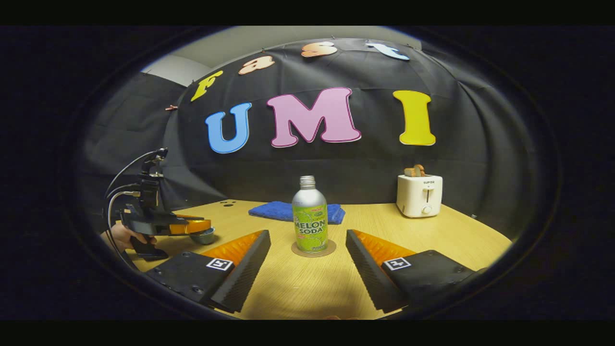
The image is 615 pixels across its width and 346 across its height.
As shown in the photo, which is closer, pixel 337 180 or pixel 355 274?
pixel 355 274

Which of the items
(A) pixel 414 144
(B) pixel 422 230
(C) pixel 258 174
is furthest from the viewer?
(C) pixel 258 174

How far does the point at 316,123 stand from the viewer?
0.585 metres

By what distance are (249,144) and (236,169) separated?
0.536ft

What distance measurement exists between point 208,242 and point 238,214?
0.881 feet

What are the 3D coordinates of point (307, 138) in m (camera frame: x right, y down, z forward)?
(-0.006, -0.184, 0.607)

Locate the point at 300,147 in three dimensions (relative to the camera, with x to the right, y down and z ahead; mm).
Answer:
(-36, -141, 626)

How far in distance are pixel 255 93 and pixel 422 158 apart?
0.826 metres

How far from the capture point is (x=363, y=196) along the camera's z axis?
24.54 inches

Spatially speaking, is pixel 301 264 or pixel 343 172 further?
pixel 343 172

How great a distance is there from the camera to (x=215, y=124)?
65.8cm

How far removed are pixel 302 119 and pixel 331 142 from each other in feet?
0.534

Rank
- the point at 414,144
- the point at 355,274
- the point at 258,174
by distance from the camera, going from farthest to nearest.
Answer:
the point at 258,174
the point at 414,144
the point at 355,274

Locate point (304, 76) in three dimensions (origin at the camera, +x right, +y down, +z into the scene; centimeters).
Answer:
(-1.8, -52.4, 54.7)

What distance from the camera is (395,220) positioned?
405 millimetres

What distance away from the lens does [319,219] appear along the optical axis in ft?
0.889

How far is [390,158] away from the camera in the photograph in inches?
21.64

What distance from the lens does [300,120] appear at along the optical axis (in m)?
0.595

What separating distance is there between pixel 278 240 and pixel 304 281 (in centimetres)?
18.0

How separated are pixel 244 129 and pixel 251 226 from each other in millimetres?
490

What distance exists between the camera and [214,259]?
0.074 metres

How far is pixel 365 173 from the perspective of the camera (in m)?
0.594
